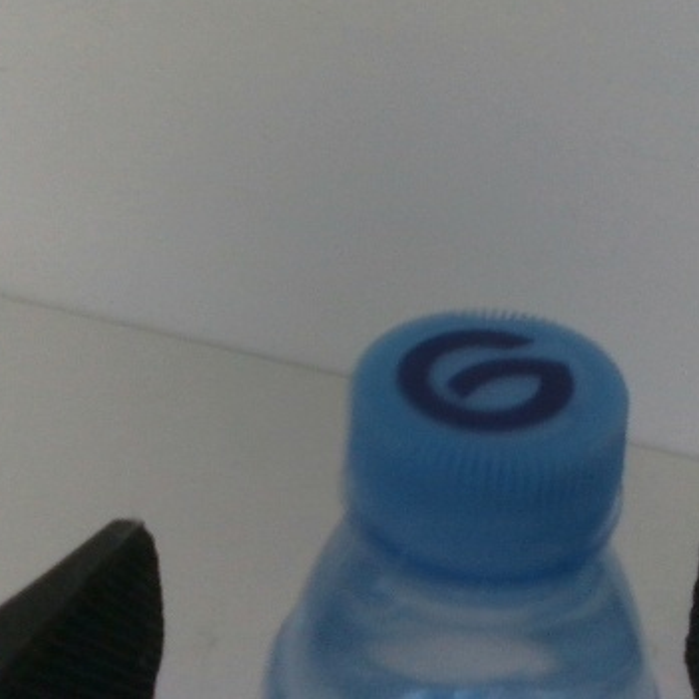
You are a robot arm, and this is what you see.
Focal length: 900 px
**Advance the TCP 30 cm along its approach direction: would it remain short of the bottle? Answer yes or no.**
no

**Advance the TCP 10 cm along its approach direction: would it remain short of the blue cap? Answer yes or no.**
yes

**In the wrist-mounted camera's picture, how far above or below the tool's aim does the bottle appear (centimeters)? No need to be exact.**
10 cm down

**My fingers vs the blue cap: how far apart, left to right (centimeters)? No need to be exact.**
3 cm right

